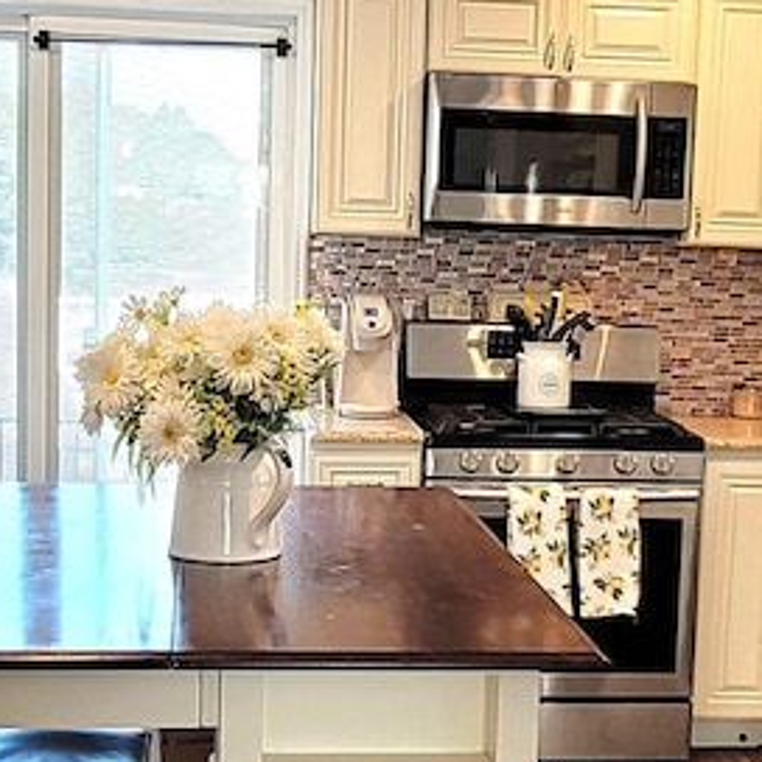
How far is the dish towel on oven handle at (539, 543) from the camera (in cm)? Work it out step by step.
Endpoints: (558, 485), (565, 614)
Physical size ~ 35.8 cm
Size in pixels = sqrt((565 - 558)**2 + (614 - 485)**2) = 129 px
Focal length ~ 1710 px
Depth = focal length * physical size / size in pixels = 1710 * 35.8 / 129 = 474.6 cm
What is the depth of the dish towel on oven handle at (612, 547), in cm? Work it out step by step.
Endpoints: (606, 488), (606, 621)
Physical size ~ 36.9 cm
Size in pixels = 621 - 488 = 133 px
Depth = focal length * physical size / size in pixels = 1710 * 36.9 / 133 = 474.4 cm
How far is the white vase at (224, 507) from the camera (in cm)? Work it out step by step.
Endpoints: (173, 493), (291, 493)
Physical size ~ 19.4 cm
Size in pixels = 291 - 173 = 118 px
Depth = focal length * physical size / size in pixels = 1710 * 19.4 / 118 = 281.1 cm
